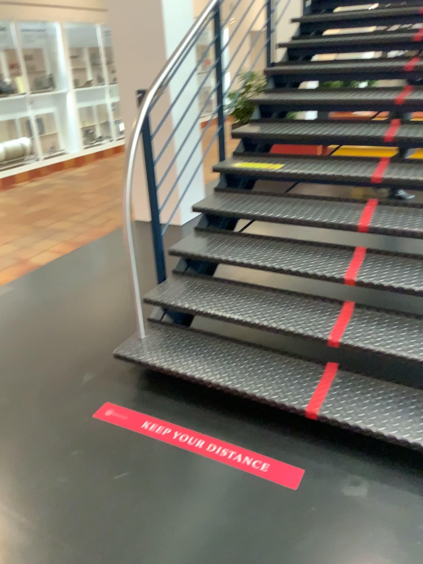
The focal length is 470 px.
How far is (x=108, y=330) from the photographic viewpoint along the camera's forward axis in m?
2.84

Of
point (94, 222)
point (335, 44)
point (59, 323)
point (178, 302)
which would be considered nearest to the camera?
point (178, 302)

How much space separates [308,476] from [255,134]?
2.18 meters

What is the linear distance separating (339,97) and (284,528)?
265cm

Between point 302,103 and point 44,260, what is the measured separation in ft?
7.71

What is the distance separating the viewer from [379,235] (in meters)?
2.40

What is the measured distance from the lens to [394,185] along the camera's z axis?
8.60 ft

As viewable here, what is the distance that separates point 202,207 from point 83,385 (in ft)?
4.03

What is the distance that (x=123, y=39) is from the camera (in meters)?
4.25

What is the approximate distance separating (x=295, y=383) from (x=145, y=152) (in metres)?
1.25

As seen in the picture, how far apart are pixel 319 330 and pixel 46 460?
50.7 inches

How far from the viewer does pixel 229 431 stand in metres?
2.01

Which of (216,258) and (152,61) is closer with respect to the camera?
(216,258)

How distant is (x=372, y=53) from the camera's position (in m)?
3.34

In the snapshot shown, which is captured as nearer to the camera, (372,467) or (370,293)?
(372,467)

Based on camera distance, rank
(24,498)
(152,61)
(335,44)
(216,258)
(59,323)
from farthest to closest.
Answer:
1. (152,61)
2. (335,44)
3. (59,323)
4. (216,258)
5. (24,498)

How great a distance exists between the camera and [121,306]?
10.2 ft

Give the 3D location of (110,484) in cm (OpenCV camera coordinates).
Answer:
(-39, 80, 179)

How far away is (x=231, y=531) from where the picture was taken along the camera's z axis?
62.9 inches

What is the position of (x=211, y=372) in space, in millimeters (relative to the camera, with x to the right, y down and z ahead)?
(4, 442, 2137)

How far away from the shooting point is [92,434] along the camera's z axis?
2.04 m

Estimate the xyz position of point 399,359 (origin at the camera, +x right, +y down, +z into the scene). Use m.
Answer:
(0.83, 0.37, 2.06)

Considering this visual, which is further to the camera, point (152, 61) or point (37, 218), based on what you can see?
point (37, 218)
